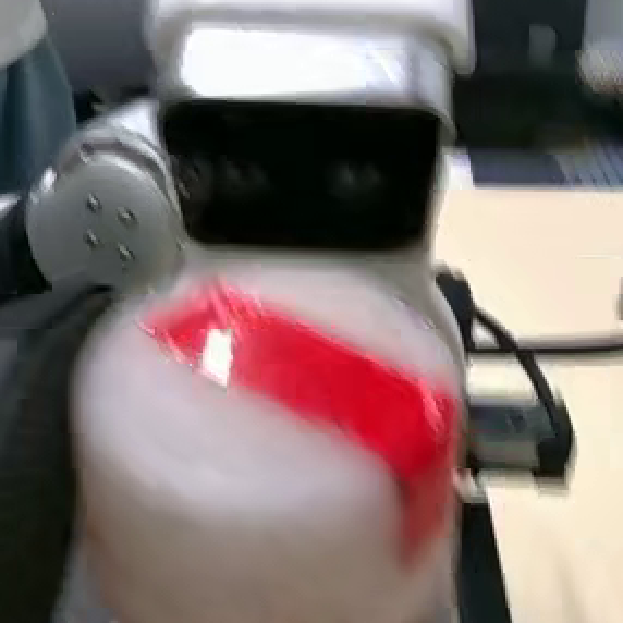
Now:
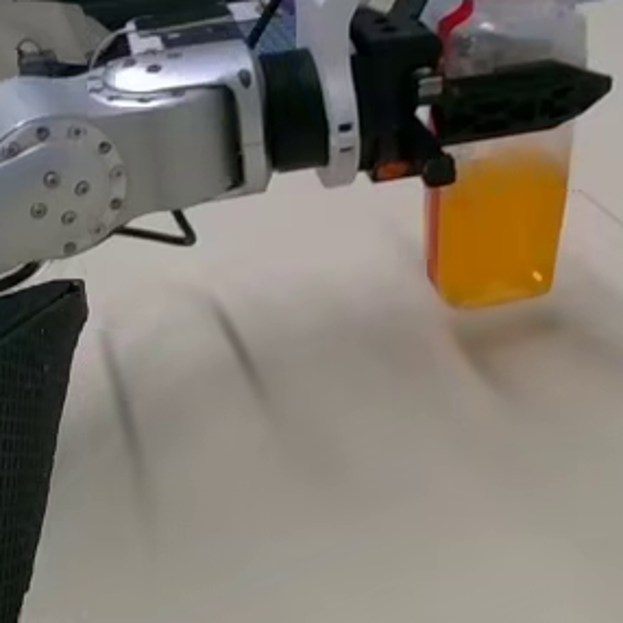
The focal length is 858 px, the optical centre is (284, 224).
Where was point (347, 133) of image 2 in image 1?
moved
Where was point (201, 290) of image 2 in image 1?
hidden
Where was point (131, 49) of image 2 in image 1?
moved
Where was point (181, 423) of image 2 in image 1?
hidden
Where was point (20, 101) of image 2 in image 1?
moved
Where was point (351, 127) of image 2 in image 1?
moved
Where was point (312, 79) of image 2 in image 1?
moved
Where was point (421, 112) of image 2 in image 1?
moved
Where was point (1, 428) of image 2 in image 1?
on the gripper
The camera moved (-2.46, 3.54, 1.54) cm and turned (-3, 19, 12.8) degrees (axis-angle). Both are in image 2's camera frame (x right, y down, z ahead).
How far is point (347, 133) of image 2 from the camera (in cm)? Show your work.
In image 1: it moved, so can't triangulate
Depth by eye: about 32.6 cm
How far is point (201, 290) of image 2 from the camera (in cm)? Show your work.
In image 1: hidden, so can't triangulate
Depth by eye: about 46.5 cm
